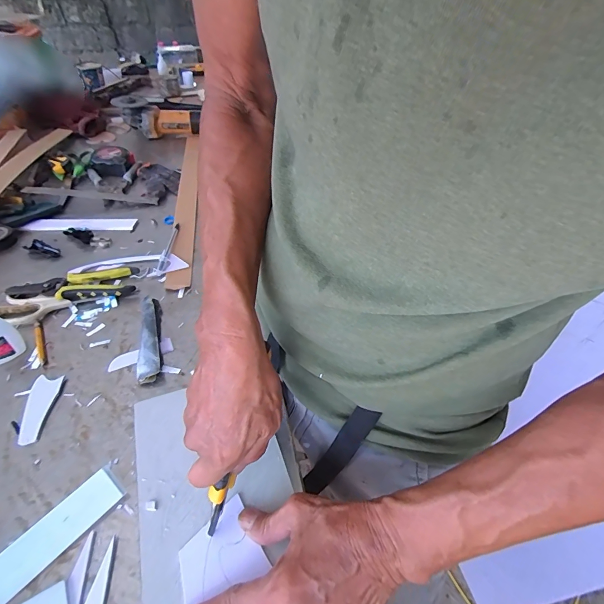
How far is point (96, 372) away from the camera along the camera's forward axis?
17.16 inches

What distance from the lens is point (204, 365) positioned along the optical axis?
27.4 cm

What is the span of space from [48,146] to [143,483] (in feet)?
2.905

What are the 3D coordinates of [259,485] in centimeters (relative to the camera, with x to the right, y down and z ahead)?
(-4.0, 17.6, 34.2)

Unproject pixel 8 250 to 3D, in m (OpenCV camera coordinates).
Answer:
(-0.496, -0.086, 0.604)

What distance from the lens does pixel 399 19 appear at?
0.466 feet

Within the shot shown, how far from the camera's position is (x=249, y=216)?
1.012 feet

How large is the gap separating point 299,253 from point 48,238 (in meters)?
0.581

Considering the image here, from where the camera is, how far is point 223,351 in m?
0.265

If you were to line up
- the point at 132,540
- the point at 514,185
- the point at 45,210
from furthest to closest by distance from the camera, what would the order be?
1. the point at 45,210
2. the point at 132,540
3. the point at 514,185

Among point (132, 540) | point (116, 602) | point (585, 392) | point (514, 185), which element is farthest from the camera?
point (132, 540)

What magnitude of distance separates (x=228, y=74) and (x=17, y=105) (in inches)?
37.36

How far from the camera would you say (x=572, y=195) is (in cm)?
14.5

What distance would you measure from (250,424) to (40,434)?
0.866 feet

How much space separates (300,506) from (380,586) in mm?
76

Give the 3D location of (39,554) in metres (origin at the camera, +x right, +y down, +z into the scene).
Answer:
(-0.221, 0.212, 0.302)

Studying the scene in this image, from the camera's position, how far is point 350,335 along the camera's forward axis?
0.873 feet

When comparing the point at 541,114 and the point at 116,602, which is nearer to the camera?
the point at 541,114

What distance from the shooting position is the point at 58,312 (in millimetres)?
507

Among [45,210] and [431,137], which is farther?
[45,210]

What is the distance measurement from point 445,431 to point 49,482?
381 millimetres

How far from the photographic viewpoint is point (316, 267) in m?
0.256

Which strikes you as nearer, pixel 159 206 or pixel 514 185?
pixel 514 185
